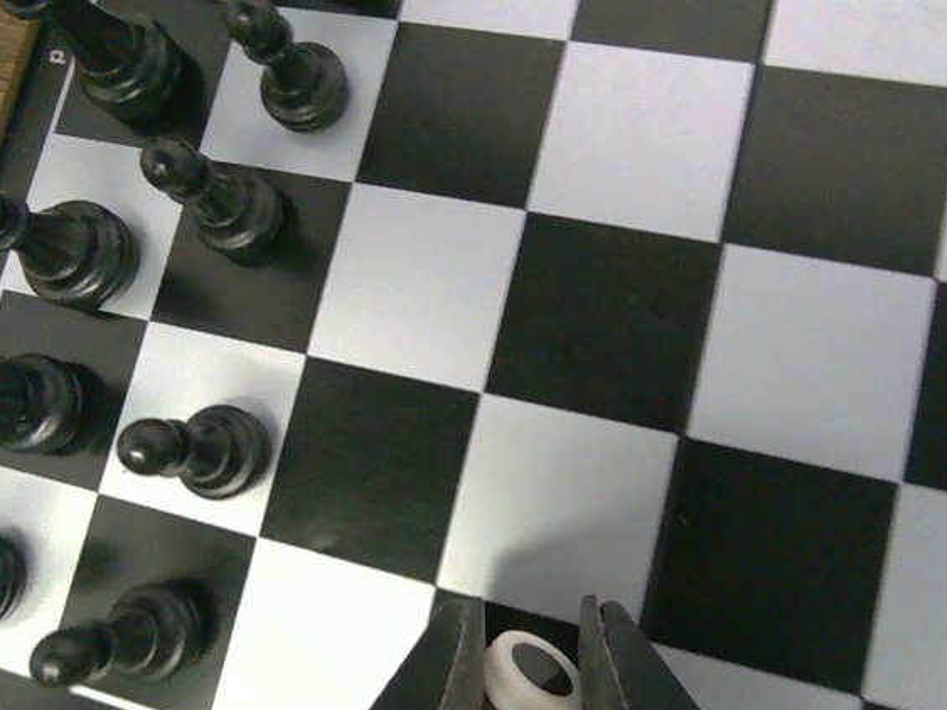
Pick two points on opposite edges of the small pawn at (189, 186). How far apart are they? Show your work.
Real size ≈ 2.3 cm
Edge pixels: (141, 160), (277, 234)
Size in the image = √((277 - 141)² + (234 - 160)²) = 155 px
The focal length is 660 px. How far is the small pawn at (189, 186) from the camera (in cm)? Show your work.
Distance from the camera = focal length × real size / size in the image = 660 × 2.3 / 155 = 9.8 cm
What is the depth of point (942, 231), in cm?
10.0
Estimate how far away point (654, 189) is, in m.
0.108
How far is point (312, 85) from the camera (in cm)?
11.2
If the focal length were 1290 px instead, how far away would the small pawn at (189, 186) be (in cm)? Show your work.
Distance from the camera = focal length × real size / size in the image = 1290 × 2.3 / 155 = 19.1 cm
